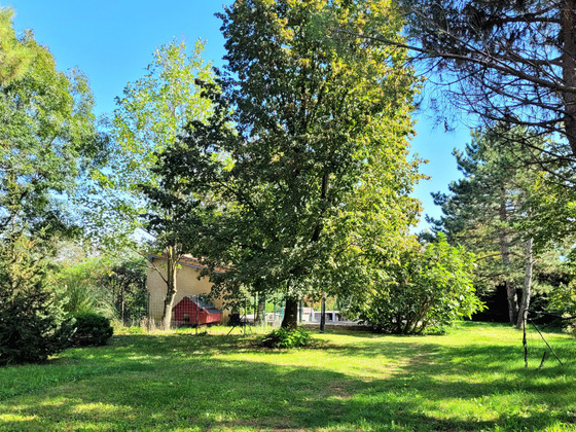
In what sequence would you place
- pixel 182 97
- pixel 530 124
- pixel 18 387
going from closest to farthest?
pixel 530 124
pixel 18 387
pixel 182 97

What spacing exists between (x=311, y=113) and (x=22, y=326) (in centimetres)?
811

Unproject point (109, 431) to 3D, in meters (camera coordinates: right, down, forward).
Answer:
(-1.73, 2.10, 4.11)

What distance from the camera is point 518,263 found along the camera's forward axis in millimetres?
23603

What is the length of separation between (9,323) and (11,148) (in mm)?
10034

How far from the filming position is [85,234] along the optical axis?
1889 centimetres

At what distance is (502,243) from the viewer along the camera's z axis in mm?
25541

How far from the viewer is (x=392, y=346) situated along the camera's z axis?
12.0 m

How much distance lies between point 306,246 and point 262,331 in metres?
7.11

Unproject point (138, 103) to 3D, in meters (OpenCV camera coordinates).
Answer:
(-6.51, -4.93, 18.40)

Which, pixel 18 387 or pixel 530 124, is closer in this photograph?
pixel 530 124

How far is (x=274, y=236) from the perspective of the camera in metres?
11.1

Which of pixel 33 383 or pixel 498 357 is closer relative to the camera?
pixel 33 383

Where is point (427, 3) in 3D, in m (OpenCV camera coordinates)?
(1.57, -2.39, 4.57)

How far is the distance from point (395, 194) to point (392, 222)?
81cm

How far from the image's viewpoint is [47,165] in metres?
16.5

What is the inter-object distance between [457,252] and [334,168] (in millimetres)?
7458

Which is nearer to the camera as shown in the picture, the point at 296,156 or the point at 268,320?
the point at 296,156

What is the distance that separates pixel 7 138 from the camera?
15.3m

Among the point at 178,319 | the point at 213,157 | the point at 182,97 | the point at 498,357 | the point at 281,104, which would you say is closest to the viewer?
the point at 498,357

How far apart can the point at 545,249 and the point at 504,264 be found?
49.1 ft

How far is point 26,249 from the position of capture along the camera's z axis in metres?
8.75

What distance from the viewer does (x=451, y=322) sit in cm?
1535
